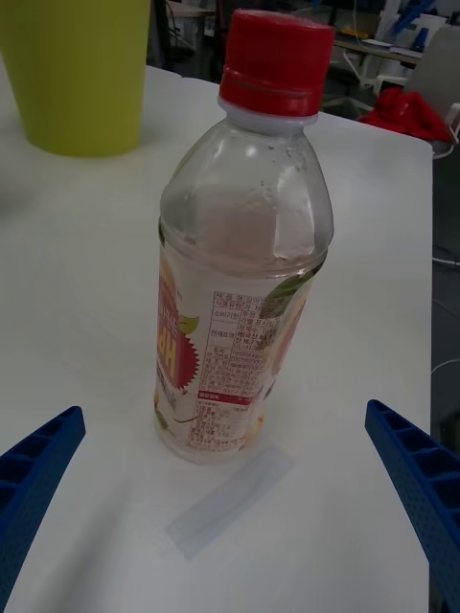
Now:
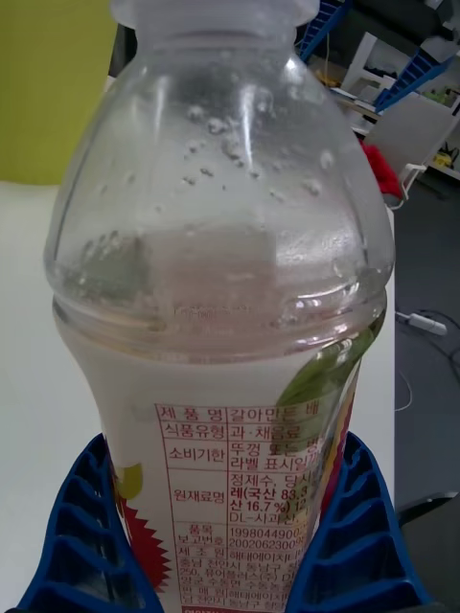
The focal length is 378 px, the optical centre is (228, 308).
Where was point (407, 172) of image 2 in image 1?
[454, 114]
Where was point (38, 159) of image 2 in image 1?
[101, 135]
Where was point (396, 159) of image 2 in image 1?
[440, 101]
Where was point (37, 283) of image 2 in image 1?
[117, 225]
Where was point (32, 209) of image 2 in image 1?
[102, 175]
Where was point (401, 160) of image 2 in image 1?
[445, 101]
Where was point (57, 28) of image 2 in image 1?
[105, 17]
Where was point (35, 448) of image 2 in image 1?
[137, 326]
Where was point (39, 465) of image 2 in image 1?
[142, 335]
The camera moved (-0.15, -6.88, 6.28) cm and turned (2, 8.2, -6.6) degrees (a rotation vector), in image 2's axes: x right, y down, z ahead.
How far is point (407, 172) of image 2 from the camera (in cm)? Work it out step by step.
In image 1: (454, 114)
Lens distortion: small
Corrected for the turn = (454, 114) rotated by (-2, -8.2, 6.6) degrees = (401, 165)
Disparity in y = 165 - 172 = -7 px, too small to triangulate
Estimated depth ~ 223.9 cm
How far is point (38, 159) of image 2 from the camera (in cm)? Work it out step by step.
In image 1: (101, 135)
Lens distortion: small
Corrected for the turn = (101, 135) rotated by (-2, -8.2, 6.6) degrees = (62, 124)
Disparity in y = 124 - 159 = -35 px
Pixels from centre = 124 - 308 = -184 px
Depth = (focal length * move down - pixels from centre * move ahead) / disparity = (378 * (-6.88) - (-184) * 6.28) / (-35) = (-2600.64 - (-1155.52)) / (-35) = -1445.12 / (-35) = 41.3 cm
